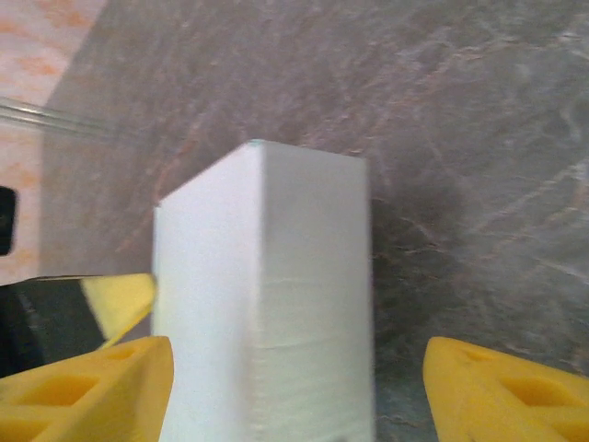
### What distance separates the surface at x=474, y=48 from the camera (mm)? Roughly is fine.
Close to 137 millimetres.

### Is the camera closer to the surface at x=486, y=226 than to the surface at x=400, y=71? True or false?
true

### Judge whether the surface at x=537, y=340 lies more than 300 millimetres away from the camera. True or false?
false

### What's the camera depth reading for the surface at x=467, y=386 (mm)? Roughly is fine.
It's 72 millimetres away.

